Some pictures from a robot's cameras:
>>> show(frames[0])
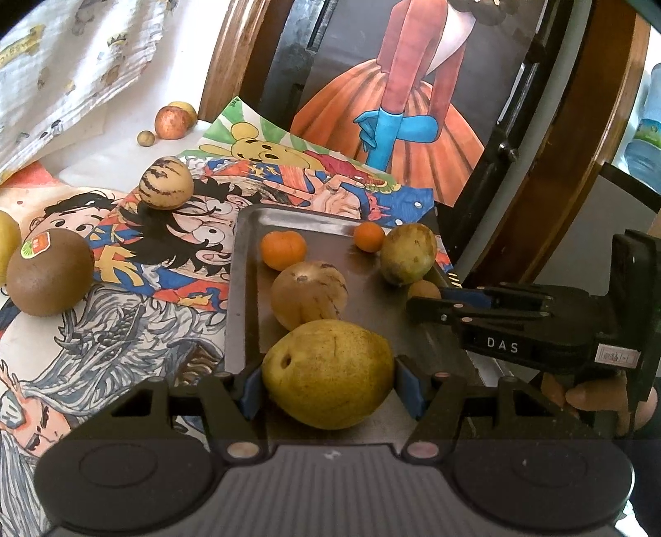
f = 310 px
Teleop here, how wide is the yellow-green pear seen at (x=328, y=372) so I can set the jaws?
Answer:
5.5cm
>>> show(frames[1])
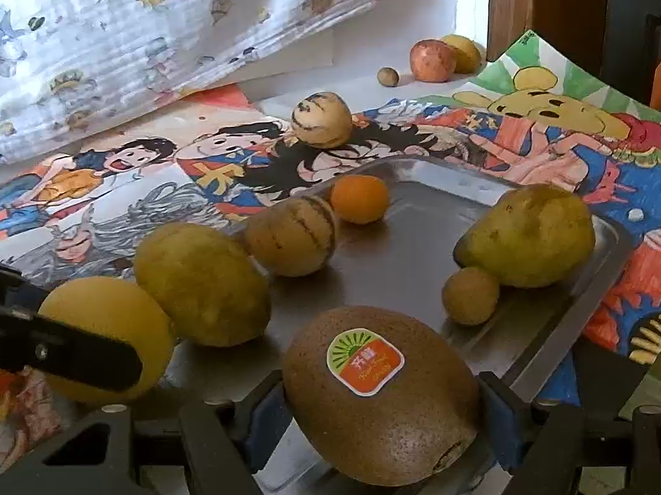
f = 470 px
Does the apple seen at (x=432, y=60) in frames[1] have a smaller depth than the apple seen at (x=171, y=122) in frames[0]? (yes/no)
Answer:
no
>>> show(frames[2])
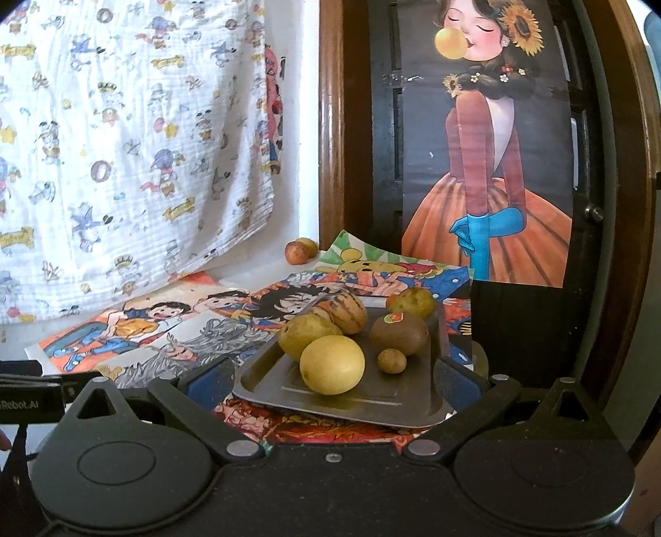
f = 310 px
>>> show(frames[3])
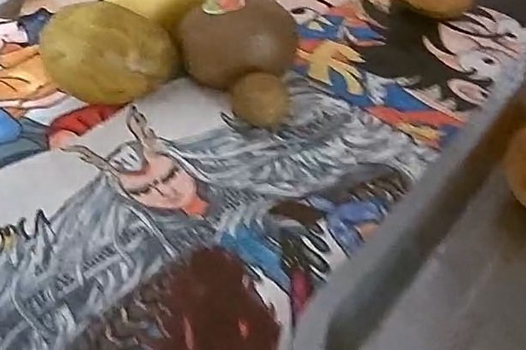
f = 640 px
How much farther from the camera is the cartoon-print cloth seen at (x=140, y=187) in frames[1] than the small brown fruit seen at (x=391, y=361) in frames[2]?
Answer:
5.0cm
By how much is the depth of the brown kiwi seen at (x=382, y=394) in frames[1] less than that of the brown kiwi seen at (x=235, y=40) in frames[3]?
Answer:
18.6cm
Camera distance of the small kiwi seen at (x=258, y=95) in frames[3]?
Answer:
29.7cm
